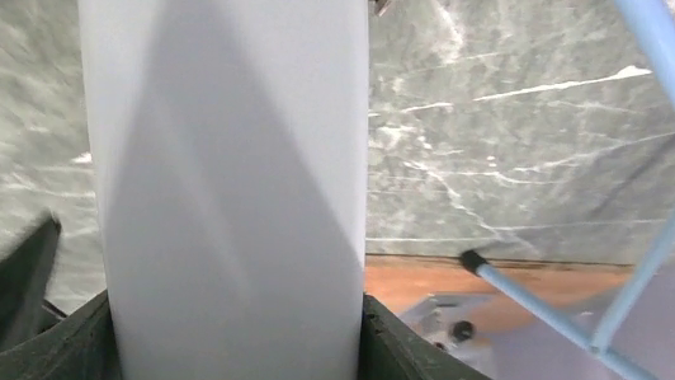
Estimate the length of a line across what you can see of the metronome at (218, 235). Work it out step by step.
True size ≈ 5.2 cm
Opposite edges: (100, 235), (364, 235)
Apparent size = 364 - 100 = 264 px
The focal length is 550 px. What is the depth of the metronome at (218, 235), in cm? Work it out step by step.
Depth = focal length * true size / apparent size = 550 * 5.2 / 264 = 10.8 cm
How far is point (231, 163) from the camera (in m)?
0.101
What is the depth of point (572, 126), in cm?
34.6
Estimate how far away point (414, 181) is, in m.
0.381
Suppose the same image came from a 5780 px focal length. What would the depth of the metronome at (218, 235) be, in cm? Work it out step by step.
Depth = focal length * true size / apparent size = 5780 * 5.2 / 264 = 113.8 cm
